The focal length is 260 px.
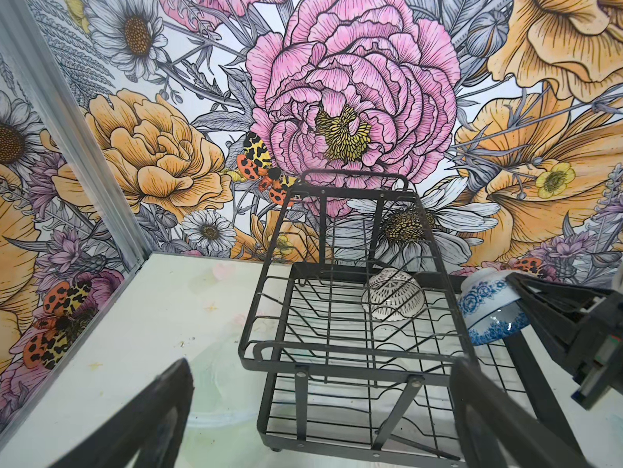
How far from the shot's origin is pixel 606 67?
0.335 metres

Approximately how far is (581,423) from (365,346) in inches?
13.45

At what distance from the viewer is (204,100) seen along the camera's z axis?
44.1 centimetres

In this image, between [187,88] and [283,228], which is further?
[283,228]

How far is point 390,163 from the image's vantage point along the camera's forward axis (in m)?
0.462

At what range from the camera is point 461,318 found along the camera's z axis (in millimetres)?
249

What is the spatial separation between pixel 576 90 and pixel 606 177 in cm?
17.2

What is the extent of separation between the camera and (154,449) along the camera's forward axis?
80 millimetres

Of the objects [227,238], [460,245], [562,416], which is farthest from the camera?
[227,238]

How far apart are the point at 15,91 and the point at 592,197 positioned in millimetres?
967

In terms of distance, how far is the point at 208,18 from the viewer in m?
0.370

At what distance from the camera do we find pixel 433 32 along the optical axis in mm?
341

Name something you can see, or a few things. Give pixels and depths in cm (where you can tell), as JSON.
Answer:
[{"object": "blue-floral bowl", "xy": [488, 316], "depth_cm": 29.1}, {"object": "dish rack", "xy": [346, 365]}, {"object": "racked dark-and-white bowl", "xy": [393, 297], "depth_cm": 44.6}]

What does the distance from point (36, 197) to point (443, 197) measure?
2.337ft

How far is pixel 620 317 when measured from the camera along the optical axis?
18.5cm

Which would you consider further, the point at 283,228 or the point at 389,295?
the point at 283,228

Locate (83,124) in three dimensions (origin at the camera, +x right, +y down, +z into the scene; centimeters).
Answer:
(-41.4, -18.7, 49.0)

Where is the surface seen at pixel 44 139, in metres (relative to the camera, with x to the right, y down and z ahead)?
(-0.453, -0.150, 0.460)
